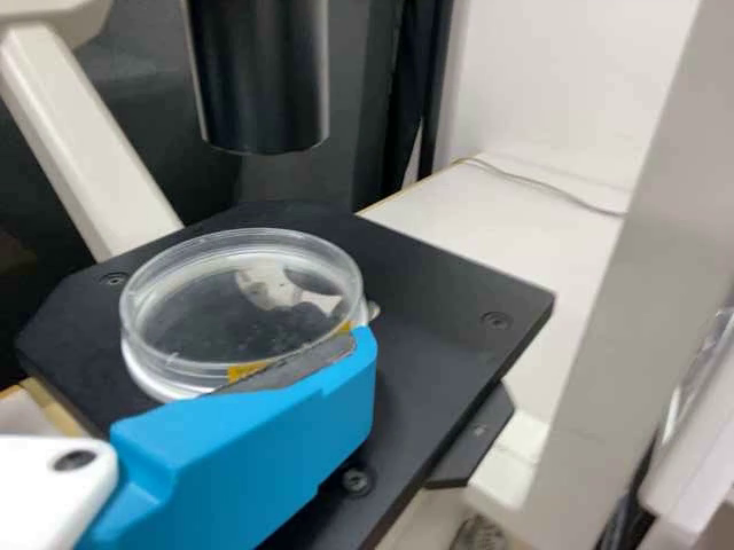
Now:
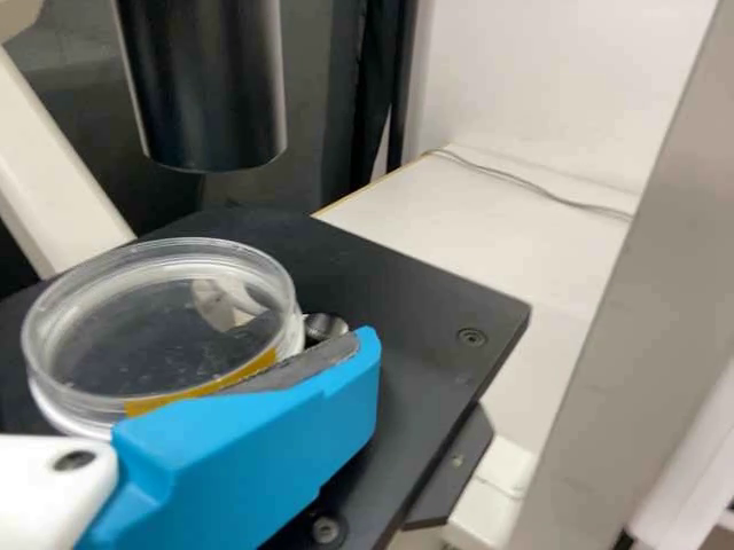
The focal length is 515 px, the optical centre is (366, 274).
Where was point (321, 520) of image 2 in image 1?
[351, 472]
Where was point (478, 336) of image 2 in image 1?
[503, 319]
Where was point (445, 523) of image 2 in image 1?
[465, 485]
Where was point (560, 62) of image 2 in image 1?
[593, 73]
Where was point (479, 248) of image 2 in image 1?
[508, 254]
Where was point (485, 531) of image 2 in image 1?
[504, 492]
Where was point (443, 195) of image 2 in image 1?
[473, 203]
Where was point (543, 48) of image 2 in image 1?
[576, 59]
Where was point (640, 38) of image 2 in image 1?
[674, 49]
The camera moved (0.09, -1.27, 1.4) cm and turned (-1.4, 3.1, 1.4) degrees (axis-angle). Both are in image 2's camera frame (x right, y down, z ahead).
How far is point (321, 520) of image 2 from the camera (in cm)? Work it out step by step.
In image 1: (351, 472)
Lens distortion: small
Corrected for the turn = (351, 472) rotated by (1.4, -3.1, -1.4) degrees = (328, 459)
Disparity in y = 459 - 520 = -61 px
Pixels from centre = 459 - 274 = 185 px
Depth = (focal length * move down - pixels from centre * move ahead) / disparity = (515 * (-1.27) - 185 * 1.4) / (-61) = (-654.05 - 259) / (-61) = -913.05 / (-61) = 15.0 cm
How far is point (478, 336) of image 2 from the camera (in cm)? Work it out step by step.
In image 1: (503, 319)
Lens distortion: small
Corrected for the turn = (503, 319) rotated by (1.4, -3.1, -1.4) degrees = (474, 303)
Disparity in y = 303 - 336 = -33 px
Pixels from centre = 303 - 274 = 29 px
Depth = (focal length * move down - pixels from centre * move ahead) / disparity = (515 * (-1.27) - 29 * 1.4) / (-33) = (-654.05 - 40.6) / (-33) = -694.65 / (-33) = 21.1 cm
